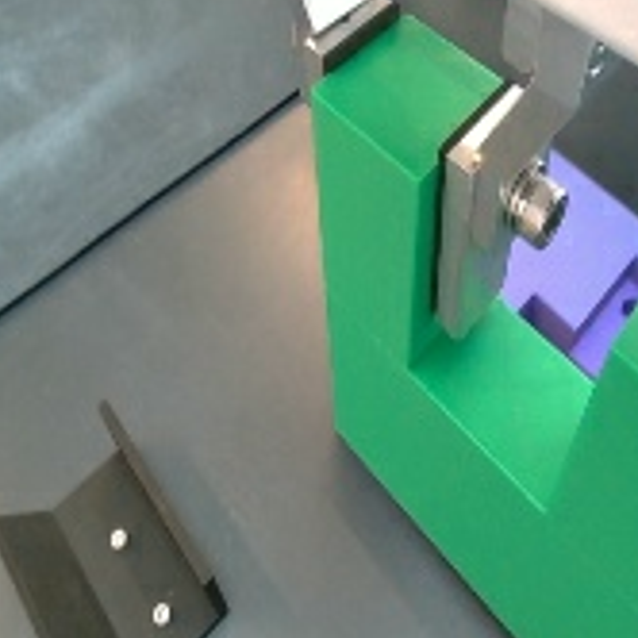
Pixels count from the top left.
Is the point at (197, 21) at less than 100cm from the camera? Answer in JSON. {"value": true}
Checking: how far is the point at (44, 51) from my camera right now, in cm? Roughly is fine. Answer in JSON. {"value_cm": 51}
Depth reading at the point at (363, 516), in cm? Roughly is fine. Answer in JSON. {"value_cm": 39}
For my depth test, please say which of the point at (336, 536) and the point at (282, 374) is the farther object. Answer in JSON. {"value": "point at (282, 374)"}
